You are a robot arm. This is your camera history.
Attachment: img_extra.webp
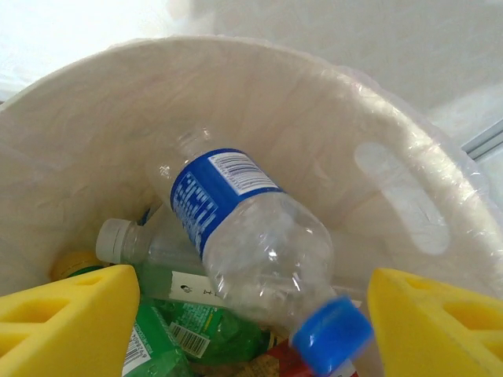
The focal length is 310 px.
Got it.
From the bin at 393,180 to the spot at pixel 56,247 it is twenty-one centimetres.
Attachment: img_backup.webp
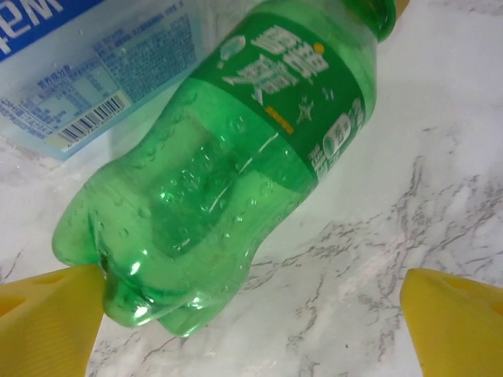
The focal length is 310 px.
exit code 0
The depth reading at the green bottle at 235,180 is nine centimetres.
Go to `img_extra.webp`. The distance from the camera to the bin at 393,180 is twenty-one centimetres.
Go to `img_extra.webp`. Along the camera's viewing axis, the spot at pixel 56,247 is seventeen centimetres out.
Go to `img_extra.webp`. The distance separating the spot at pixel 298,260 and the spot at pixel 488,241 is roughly eleven centimetres.
